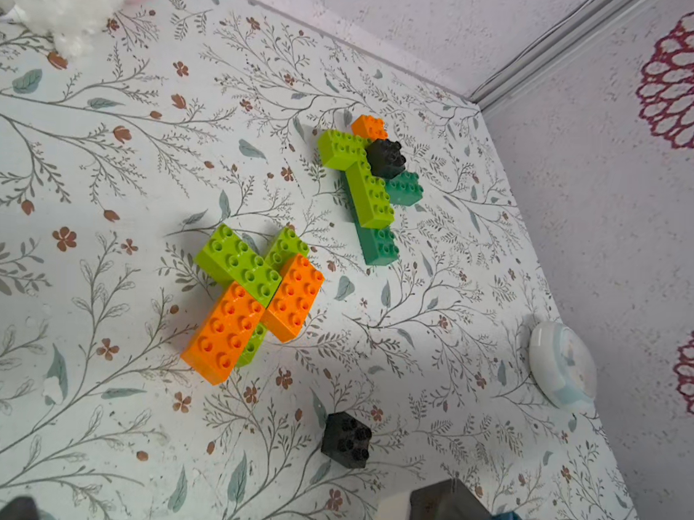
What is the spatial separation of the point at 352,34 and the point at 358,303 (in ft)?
1.413

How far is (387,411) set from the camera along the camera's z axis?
40.6 centimetres

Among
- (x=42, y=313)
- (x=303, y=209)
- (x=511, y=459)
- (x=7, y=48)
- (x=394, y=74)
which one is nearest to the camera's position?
(x=42, y=313)

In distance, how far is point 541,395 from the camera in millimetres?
612

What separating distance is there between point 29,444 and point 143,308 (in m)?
0.107

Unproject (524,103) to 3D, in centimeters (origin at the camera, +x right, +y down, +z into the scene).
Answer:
(30.8, -26.6, 87.9)

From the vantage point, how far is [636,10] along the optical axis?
76.6 cm

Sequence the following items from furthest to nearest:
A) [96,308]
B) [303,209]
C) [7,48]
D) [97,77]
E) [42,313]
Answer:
1. [303,209]
2. [97,77]
3. [7,48]
4. [96,308]
5. [42,313]

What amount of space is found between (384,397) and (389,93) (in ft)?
1.401

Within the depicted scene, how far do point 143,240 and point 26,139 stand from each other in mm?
106

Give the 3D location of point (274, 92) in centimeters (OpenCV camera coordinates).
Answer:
(-8.5, -17.6, 46.8)

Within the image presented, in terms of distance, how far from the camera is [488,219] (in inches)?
27.83

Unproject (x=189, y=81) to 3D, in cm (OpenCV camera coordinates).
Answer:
(-15.4, -16.3, 38.5)

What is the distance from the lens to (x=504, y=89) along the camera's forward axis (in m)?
0.872

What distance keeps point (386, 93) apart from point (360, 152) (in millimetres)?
222

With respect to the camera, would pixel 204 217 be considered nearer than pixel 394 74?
Yes

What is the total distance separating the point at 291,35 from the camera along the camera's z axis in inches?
20.96

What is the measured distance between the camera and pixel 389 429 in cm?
39.8

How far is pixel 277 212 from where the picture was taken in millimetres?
399

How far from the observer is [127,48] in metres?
0.348

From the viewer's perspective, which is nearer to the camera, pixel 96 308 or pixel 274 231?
pixel 96 308

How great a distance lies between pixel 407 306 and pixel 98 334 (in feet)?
1.086

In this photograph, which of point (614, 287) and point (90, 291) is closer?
point (90, 291)
